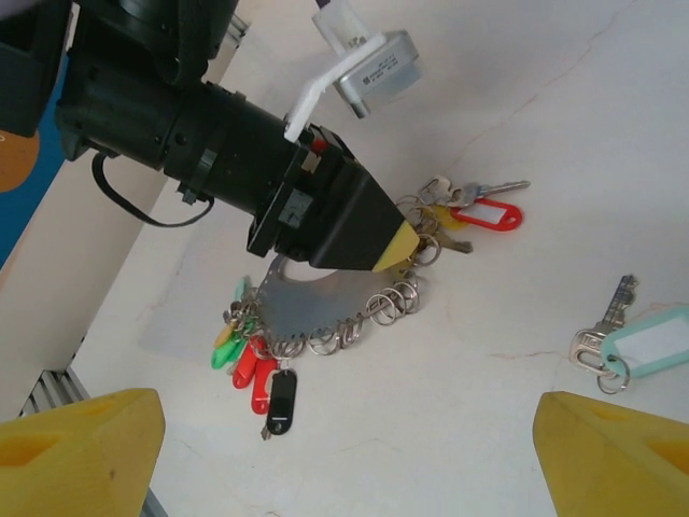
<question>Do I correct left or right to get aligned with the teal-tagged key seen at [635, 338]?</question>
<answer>right</answer>
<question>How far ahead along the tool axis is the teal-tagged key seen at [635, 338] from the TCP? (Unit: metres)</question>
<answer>approx. 0.091 m</answer>
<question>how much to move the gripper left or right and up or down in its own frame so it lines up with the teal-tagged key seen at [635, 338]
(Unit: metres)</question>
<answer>right: 0.135 m, then down: 0.050 m</answer>
